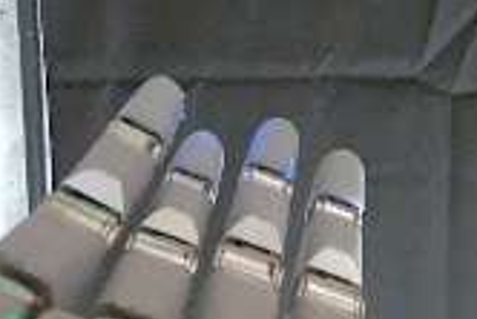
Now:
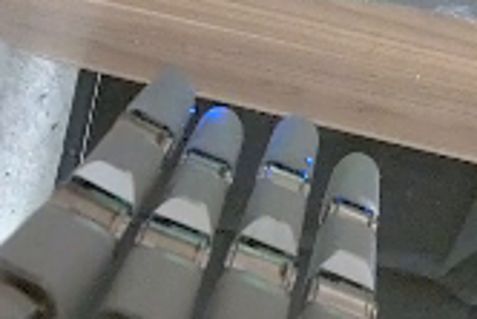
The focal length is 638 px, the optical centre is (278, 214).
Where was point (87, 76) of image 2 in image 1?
out of view
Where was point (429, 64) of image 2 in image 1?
out of view
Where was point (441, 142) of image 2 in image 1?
out of view
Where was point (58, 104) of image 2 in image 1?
out of view
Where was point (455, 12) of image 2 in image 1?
out of view
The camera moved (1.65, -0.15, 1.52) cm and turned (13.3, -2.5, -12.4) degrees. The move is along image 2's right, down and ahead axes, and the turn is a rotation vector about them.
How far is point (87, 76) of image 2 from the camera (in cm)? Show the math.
Same point in image 1: out of view, so can't triangulate
Estimated depth ≈ 63.4 cm
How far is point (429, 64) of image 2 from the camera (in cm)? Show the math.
Same point in image 1: out of view, so can't triangulate
Estimated depth ≈ 33.3 cm
